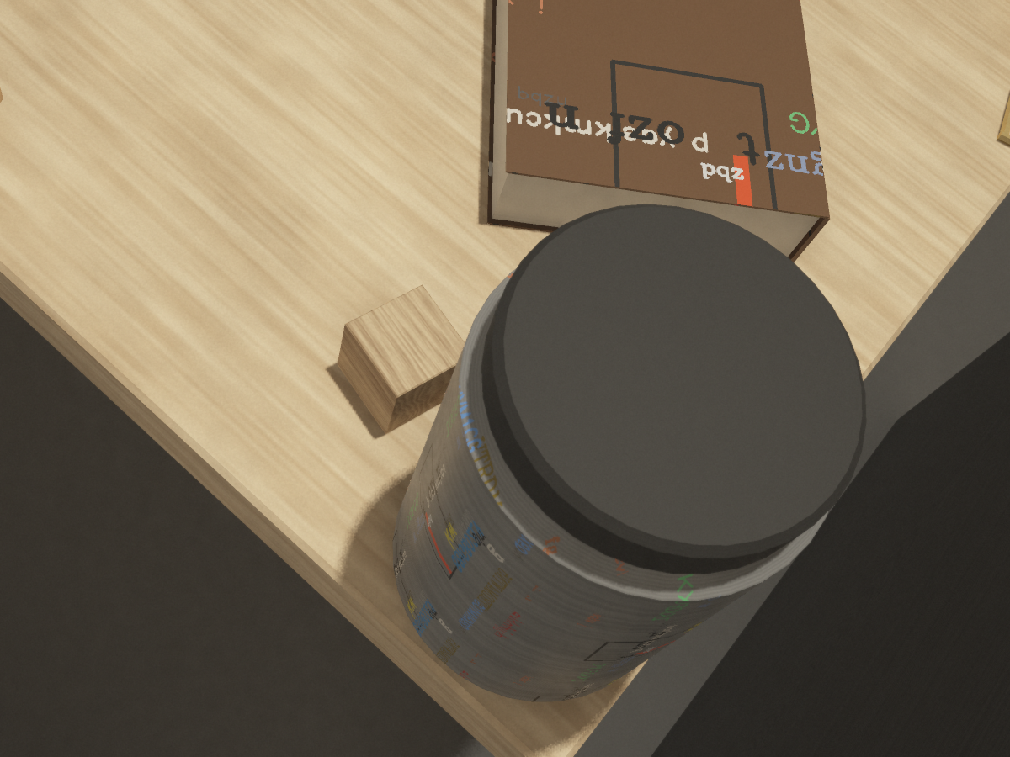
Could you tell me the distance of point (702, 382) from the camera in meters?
0.24

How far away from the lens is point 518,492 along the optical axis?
0.770ft

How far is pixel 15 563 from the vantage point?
1.18 metres

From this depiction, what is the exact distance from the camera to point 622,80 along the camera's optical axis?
413 mm

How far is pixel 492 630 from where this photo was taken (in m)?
0.29

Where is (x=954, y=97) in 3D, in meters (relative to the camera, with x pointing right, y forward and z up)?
(0.194, 0.493, 0.121)

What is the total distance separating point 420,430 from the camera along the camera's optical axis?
0.37 m

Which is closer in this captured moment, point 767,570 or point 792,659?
point 767,570

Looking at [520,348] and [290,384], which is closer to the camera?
[520,348]

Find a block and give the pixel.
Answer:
[401,357]

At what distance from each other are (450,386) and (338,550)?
106mm

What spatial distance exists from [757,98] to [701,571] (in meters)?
0.25

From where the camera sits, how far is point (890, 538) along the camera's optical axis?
1.04 m

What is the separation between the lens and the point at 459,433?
0.25m

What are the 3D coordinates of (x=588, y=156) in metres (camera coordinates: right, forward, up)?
(0.029, 0.394, 0.077)

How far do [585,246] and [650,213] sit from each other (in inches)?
0.74

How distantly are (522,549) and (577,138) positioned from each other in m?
0.20

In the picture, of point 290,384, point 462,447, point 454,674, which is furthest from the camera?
point 290,384
